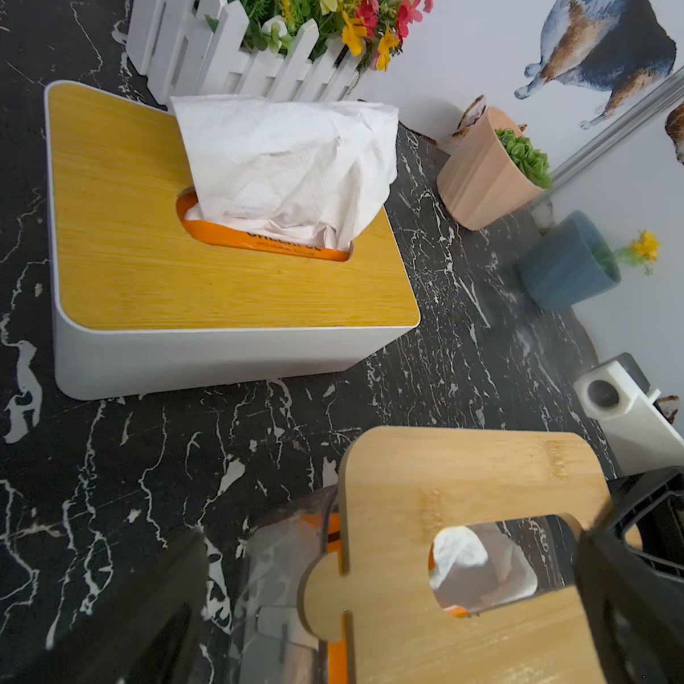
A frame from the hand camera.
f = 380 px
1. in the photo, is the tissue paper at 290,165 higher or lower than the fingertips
higher
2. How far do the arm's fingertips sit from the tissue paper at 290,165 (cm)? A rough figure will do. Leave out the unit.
18
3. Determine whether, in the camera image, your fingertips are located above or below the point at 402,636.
above
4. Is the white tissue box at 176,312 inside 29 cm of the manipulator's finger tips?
yes
